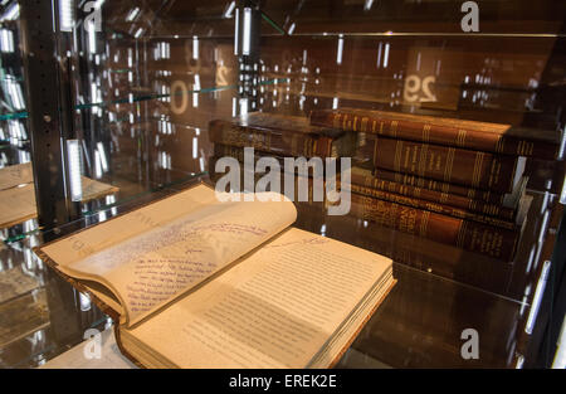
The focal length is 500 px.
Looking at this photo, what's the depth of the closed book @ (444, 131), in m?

0.486 m.

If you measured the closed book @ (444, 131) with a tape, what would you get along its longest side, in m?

0.243 m.

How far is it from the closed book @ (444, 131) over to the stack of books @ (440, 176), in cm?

4.4 cm.

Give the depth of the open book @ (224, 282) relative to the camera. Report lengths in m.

0.402 m.

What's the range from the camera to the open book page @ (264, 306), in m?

0.374 m.

